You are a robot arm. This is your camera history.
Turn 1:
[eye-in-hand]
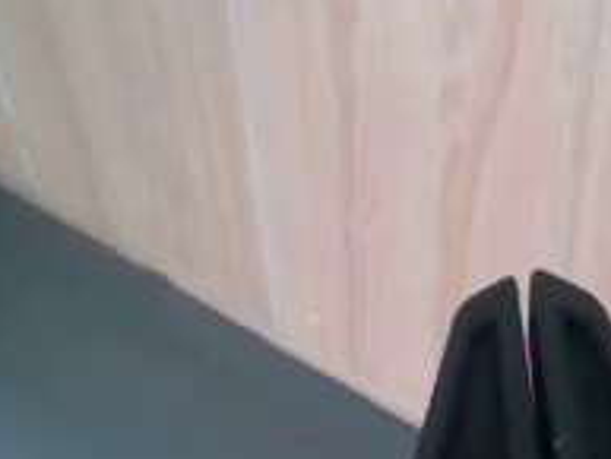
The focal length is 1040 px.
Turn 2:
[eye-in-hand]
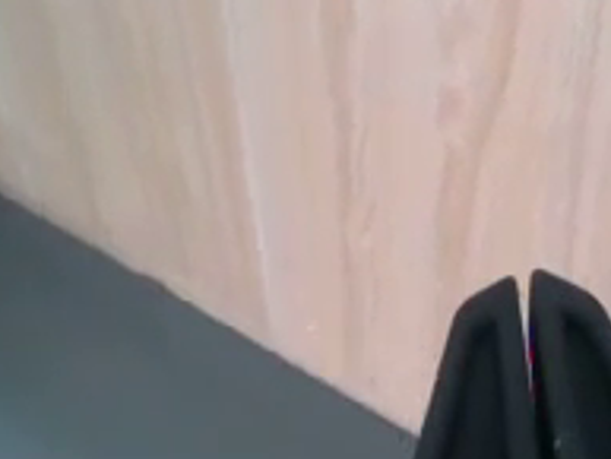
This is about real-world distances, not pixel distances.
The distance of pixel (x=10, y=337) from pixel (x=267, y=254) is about 37.5 cm.
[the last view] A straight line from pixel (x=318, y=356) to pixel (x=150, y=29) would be 37.1 cm long.
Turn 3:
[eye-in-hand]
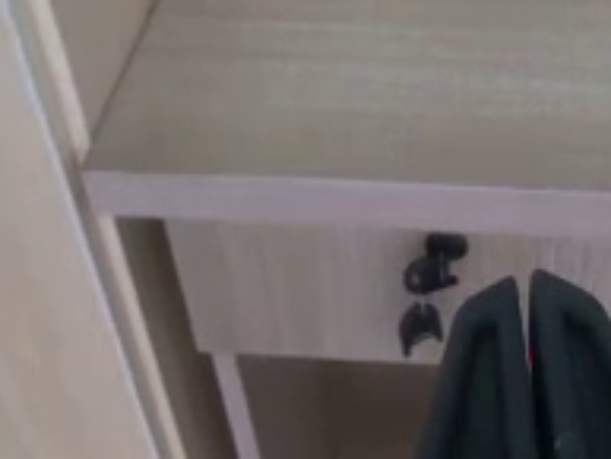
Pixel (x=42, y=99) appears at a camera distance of 49.9 cm.
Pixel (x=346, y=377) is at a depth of 103.4 cm.
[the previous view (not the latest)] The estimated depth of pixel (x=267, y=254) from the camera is 109.1 cm.
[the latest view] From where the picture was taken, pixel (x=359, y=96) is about 54.5 cm away.
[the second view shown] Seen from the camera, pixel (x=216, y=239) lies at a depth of 113.7 cm.
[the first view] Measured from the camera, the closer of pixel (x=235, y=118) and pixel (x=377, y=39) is pixel (x=377, y=39).
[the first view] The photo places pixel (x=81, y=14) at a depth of 108.7 cm.
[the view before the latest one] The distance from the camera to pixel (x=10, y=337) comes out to 128.3 cm.
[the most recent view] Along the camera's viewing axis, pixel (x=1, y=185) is 53.3 cm out.
